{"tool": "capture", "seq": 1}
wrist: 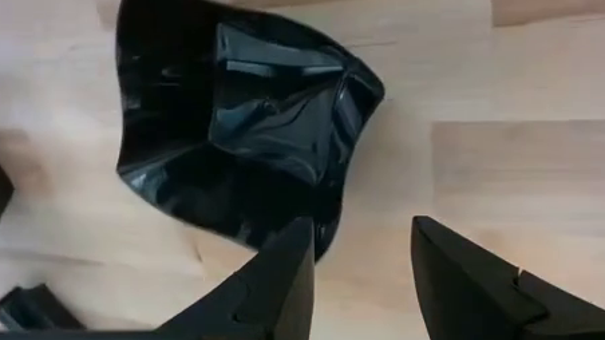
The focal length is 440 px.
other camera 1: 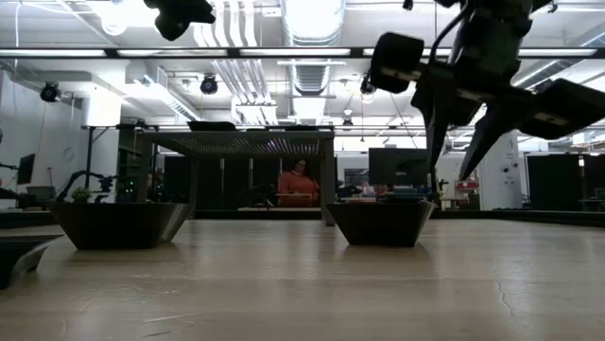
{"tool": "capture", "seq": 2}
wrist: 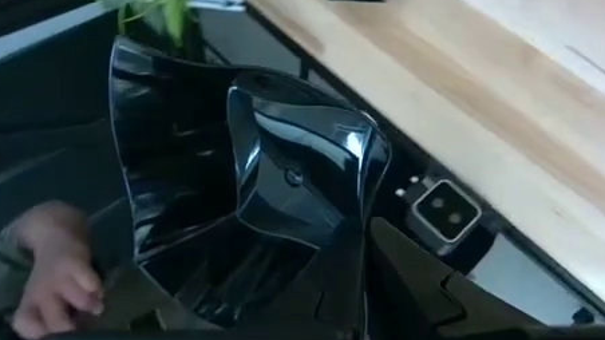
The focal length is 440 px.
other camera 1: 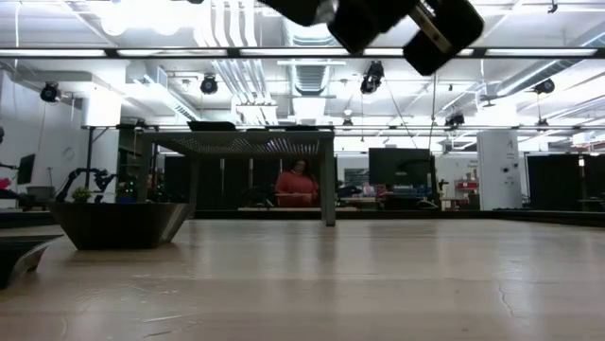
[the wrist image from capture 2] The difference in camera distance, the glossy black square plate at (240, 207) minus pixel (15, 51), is -2985 mm.
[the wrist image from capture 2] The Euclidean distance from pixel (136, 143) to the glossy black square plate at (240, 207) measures 40 mm.
